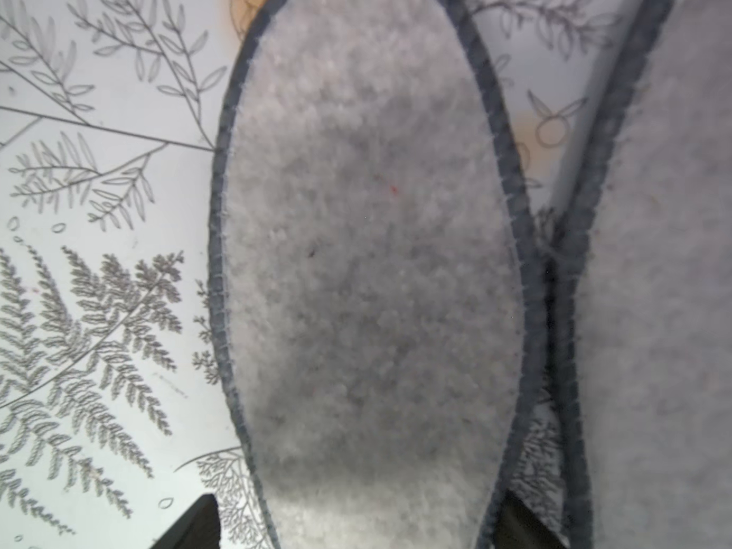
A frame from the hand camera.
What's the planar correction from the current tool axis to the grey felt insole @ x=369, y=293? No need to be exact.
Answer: 0in right and 2in up.
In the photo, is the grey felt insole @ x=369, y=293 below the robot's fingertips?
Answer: No.
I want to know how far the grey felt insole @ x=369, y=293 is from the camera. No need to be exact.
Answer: 3in.
